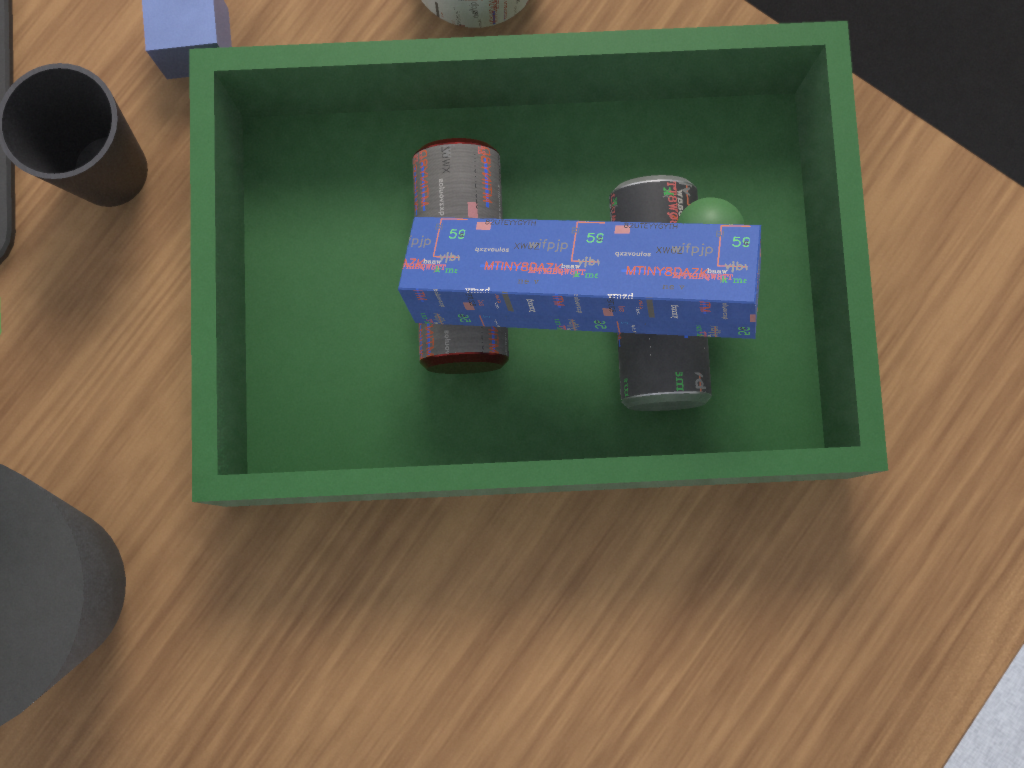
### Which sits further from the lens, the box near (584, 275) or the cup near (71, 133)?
cup

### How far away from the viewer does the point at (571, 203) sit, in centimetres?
72.5

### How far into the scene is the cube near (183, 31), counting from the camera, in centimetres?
69.8

